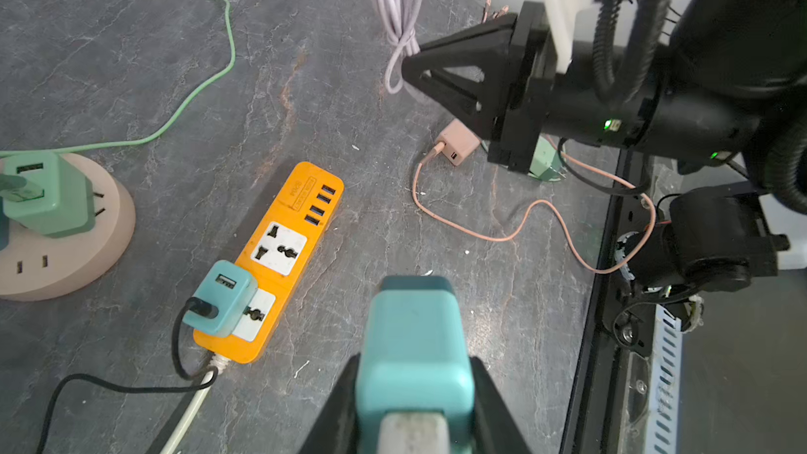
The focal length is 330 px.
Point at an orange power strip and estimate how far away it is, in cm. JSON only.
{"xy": [283, 242], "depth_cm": 27.9}
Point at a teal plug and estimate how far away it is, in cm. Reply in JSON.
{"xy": [56, 215], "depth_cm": 21.0}
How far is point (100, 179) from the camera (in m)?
0.255
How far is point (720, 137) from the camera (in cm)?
17.5
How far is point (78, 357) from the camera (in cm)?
23.5
